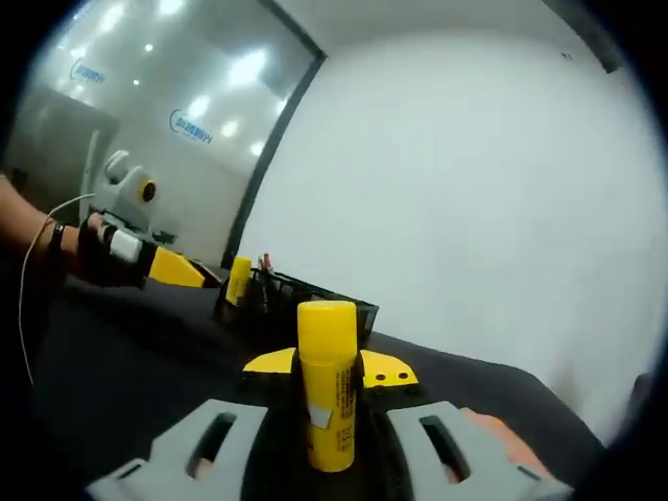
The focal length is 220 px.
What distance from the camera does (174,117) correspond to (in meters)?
0.630

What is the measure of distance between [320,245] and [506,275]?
1.985 ft

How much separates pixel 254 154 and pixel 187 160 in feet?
1.199

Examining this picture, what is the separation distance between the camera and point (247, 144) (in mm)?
972

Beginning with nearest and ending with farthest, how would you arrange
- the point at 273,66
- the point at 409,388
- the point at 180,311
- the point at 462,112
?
the point at 409,388 → the point at 180,311 → the point at 462,112 → the point at 273,66

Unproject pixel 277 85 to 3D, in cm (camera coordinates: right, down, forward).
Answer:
(-31.6, -95.2, 99.2)

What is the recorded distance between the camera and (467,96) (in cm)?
59.3

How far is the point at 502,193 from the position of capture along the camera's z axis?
49.0 centimetres

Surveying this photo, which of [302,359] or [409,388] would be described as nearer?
[409,388]

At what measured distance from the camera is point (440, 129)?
633 mm

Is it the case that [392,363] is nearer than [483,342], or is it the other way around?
[392,363]

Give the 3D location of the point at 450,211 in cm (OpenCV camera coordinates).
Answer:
(34.6, -11.1, 57.3)

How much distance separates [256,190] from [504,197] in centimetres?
105.7

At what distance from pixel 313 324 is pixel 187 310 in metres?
0.318

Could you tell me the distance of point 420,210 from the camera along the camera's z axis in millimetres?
624

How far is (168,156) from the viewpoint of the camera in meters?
0.670

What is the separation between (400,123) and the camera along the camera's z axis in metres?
0.726

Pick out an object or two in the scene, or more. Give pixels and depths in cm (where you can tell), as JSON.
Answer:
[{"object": "holder", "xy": [283, 307], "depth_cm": 36.2}, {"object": "dark table", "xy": [124, 365]}, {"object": "yellow glue stick", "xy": [327, 386], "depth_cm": 8.7}]
